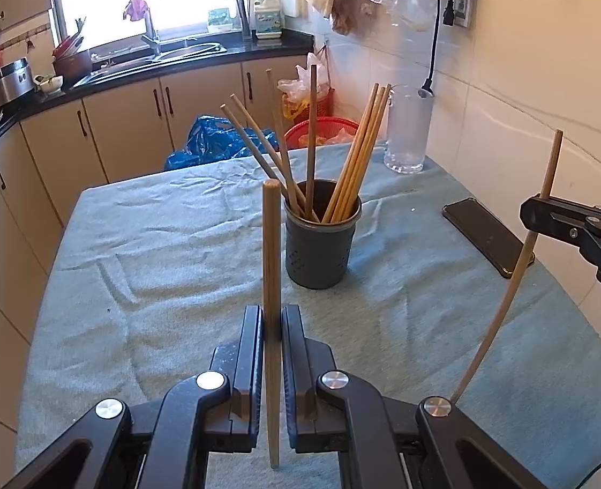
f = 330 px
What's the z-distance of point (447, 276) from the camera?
It's about 39.9 centimetres away.
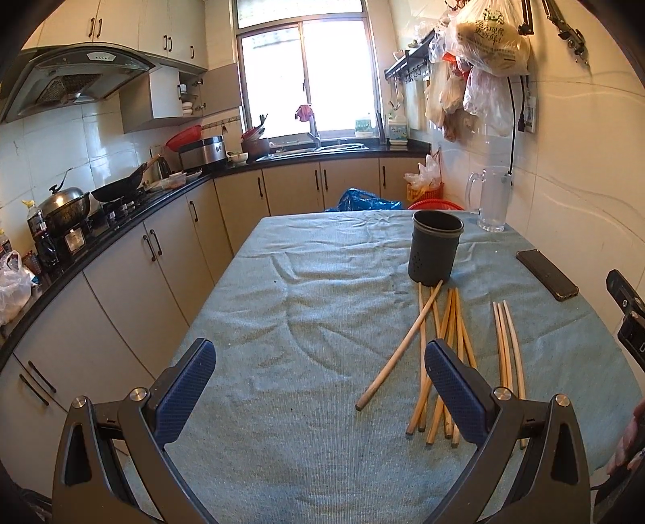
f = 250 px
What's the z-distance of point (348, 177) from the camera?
It's about 148.2 centimetres away.
